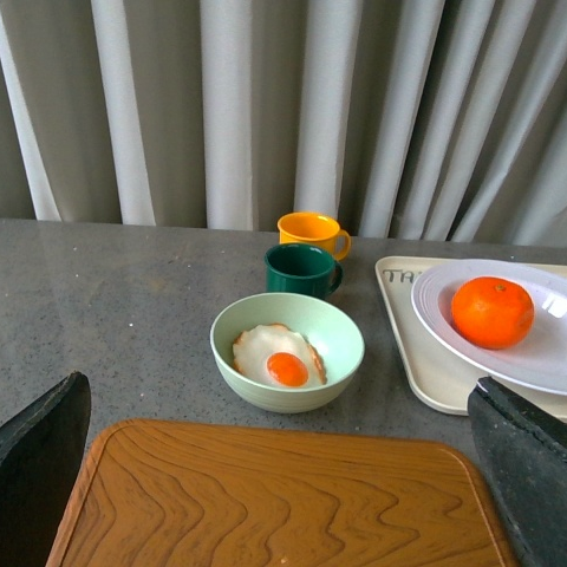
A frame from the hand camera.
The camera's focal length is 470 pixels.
(1) Say which of the orange seen at column 491, row 307 and the pale green bowl seen at column 334, row 336 is closer to the gripper's fingertips. Return JSON.
Solution: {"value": "pale green bowl"}
